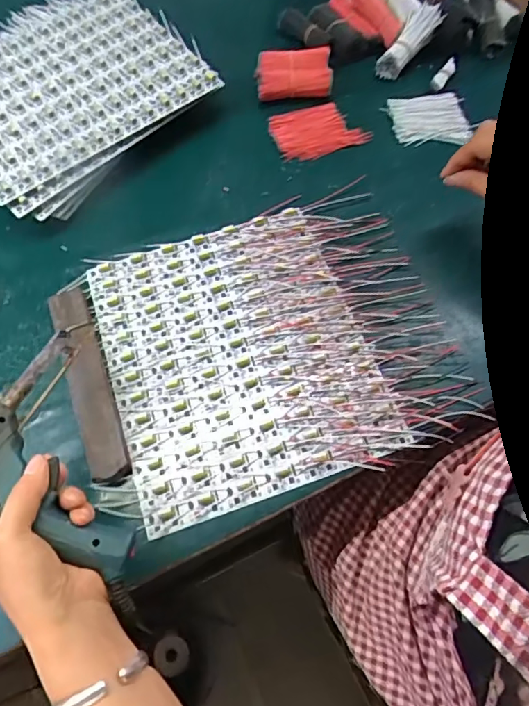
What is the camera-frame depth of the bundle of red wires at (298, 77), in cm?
64.1
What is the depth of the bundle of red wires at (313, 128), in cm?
63.3
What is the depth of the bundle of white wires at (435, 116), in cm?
63.3
